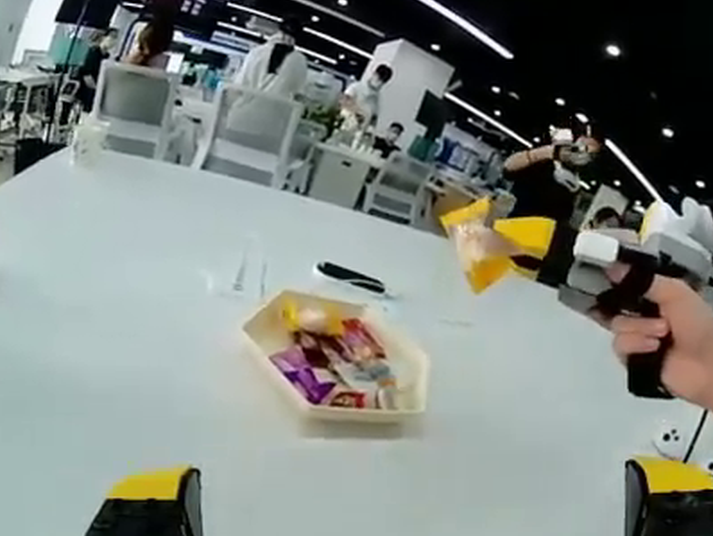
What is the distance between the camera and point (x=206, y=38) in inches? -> 88.8 in
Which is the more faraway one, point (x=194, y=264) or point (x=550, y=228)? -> Point (x=194, y=264)
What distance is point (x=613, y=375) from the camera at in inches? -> 27.6 in
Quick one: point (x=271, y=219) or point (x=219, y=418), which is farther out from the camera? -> Point (x=271, y=219)
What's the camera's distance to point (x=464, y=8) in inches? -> 130.7 in
